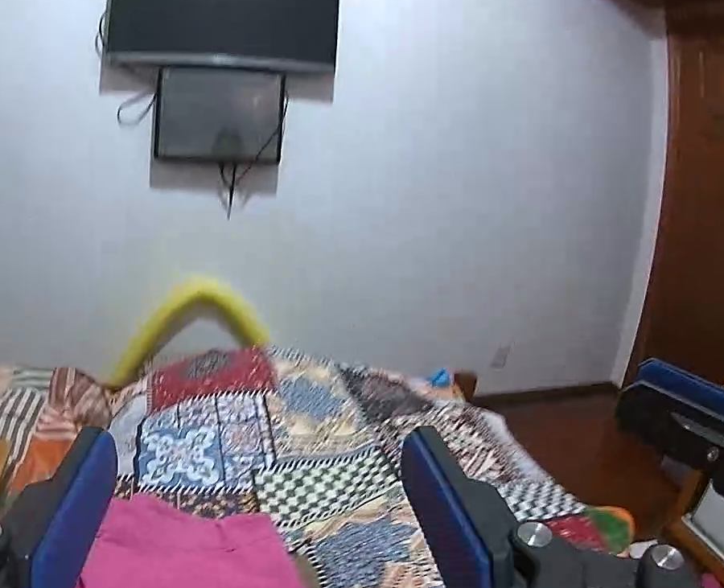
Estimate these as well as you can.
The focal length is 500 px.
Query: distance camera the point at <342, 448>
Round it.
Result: Approximately 0.78 meters
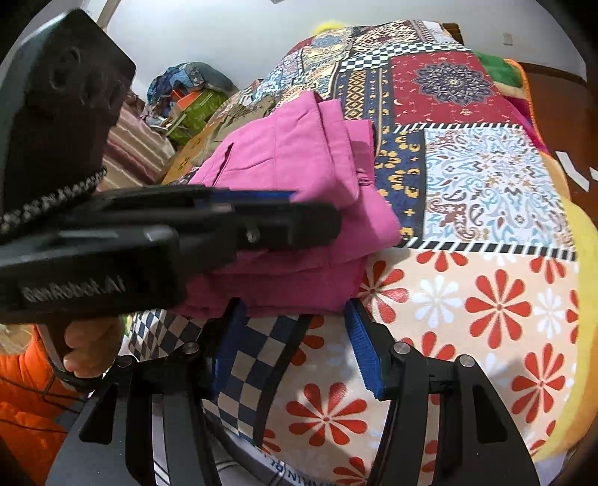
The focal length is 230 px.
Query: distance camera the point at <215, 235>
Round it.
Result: Approximately 0.06 meters
